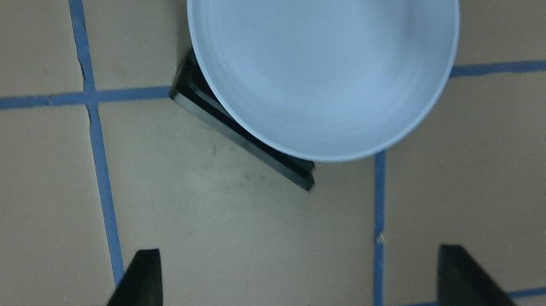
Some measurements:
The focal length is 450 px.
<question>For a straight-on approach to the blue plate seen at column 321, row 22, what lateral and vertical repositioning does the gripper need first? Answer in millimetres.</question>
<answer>Right 33 mm, then up 93 mm.</answer>
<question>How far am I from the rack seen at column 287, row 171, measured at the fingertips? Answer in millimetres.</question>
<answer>Roughly 154 mm.</answer>
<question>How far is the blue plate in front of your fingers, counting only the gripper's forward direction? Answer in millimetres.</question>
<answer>Roughly 198 mm.</answer>
